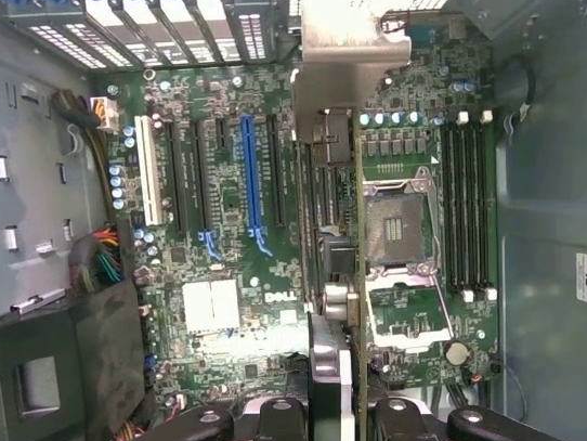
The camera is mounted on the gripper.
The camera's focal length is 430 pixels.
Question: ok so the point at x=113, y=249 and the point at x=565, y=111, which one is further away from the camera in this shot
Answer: The point at x=113, y=249

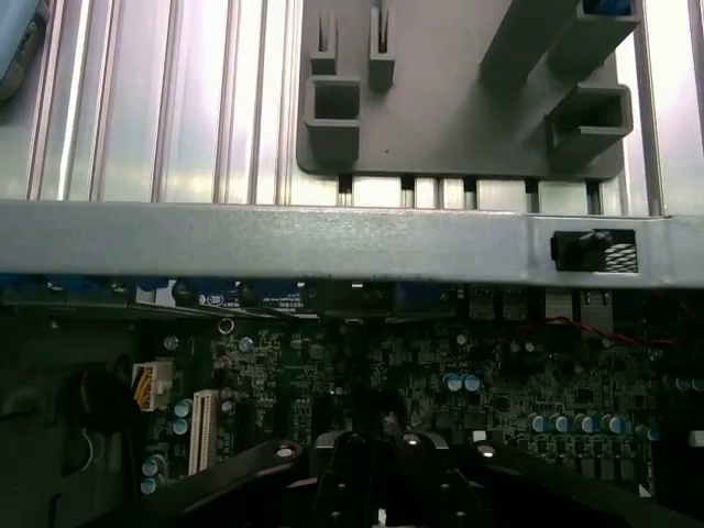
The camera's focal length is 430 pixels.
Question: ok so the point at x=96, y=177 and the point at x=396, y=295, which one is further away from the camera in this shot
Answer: The point at x=96, y=177

